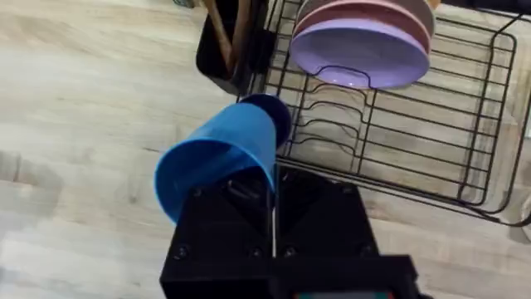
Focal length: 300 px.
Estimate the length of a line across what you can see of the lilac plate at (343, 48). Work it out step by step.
Physical size: about 17.1 cm
Opposite edges: (290, 53), (426, 53)
Size in pixels = 426 - 290 = 136 px
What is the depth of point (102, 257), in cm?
48.6
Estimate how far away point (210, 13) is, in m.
0.368
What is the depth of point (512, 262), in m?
0.465
